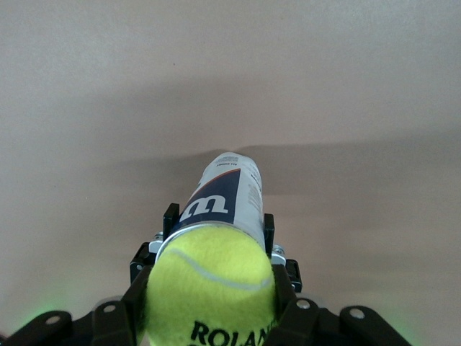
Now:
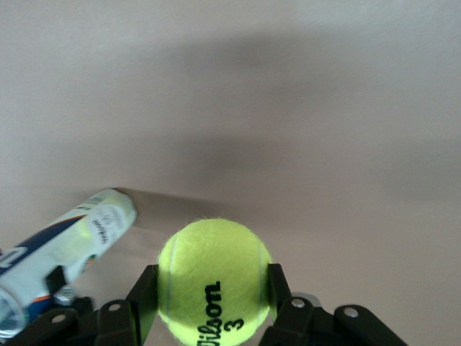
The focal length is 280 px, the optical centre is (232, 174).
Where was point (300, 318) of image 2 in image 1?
on the gripper
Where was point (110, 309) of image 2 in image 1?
on the gripper
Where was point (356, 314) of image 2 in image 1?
on the gripper
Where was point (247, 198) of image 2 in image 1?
[396, 133]
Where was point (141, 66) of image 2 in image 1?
out of view
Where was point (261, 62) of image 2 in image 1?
out of view
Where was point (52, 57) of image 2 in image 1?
out of view
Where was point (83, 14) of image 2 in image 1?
out of view
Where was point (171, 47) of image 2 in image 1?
out of view
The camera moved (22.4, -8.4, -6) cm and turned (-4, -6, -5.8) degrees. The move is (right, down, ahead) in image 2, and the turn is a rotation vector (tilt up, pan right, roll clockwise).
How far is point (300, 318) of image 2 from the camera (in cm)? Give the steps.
Match in image 1: it moves with the camera, so can't triangulate
Depth by eye ≈ 10.3 cm
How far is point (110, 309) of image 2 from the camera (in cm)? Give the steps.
Match in image 1: it moves with the camera, so can't triangulate
Depth by eye ≈ 11.0 cm
